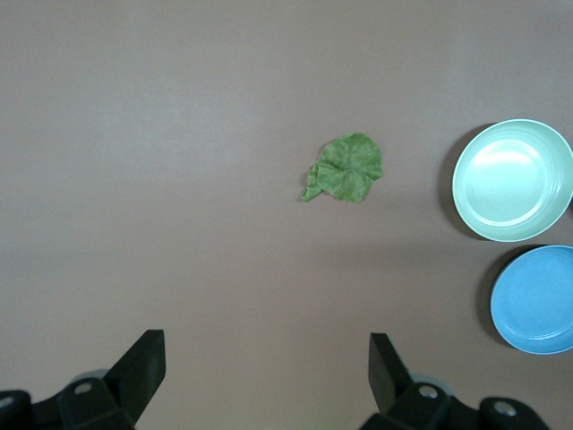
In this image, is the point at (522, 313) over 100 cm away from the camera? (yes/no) no
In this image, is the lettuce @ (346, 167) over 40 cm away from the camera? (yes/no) yes
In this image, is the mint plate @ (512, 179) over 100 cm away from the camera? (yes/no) no
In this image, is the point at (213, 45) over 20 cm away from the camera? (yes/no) yes
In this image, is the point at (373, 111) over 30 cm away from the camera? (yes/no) yes
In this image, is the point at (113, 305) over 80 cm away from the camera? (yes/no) no
